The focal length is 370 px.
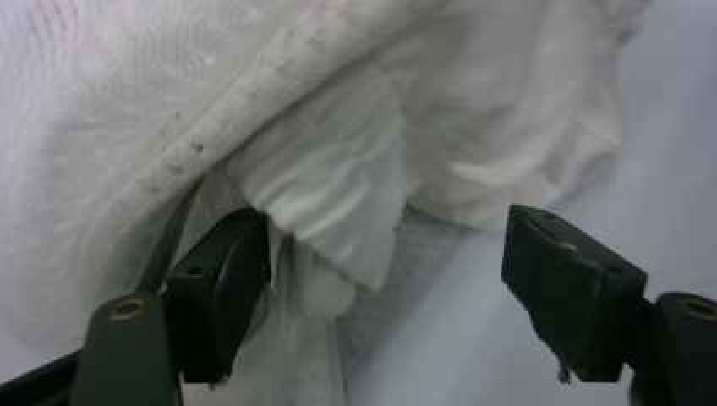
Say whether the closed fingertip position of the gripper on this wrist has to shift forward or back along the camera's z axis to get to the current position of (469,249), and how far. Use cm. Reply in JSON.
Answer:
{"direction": "forward", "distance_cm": 4.8}

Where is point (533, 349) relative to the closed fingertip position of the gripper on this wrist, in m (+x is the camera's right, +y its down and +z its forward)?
(0.059, 0.050, 0.030)

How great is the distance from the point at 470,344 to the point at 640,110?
0.153 meters

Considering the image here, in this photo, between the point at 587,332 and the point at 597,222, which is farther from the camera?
the point at 597,222

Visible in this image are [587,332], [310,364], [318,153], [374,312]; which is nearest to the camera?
[587,332]

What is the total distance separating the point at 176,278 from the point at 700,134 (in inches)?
9.46

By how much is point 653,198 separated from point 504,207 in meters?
0.074

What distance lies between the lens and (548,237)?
7.7cm

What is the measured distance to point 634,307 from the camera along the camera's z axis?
0.209 feet

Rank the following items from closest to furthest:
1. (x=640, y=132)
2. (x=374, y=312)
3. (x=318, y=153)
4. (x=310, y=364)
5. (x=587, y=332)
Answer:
(x=587, y=332)
(x=318, y=153)
(x=310, y=364)
(x=374, y=312)
(x=640, y=132)

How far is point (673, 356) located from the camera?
5.2 cm

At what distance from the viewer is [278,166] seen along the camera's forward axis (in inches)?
3.54

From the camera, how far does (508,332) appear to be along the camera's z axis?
0.482ft

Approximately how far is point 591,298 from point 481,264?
95mm

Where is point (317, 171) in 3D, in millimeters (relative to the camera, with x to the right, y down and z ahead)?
(-10, -8, 90)

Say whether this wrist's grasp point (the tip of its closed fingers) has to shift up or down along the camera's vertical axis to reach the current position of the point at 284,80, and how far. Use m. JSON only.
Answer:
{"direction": "up", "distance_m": 0.033}

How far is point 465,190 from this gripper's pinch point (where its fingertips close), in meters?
0.054

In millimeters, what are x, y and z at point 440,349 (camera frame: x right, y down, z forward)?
(32, 58, 145)

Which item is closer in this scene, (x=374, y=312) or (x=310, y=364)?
(x=310, y=364)

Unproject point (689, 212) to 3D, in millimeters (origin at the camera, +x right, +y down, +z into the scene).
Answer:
(151, 4, 166)

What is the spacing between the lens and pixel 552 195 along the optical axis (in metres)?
0.163

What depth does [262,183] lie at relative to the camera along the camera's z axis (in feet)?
0.298

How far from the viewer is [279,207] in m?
0.091

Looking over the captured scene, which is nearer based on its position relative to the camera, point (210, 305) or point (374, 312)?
point (210, 305)

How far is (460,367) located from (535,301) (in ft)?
0.248

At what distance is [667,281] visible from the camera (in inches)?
6.04

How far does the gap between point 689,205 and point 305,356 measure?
18.2 cm
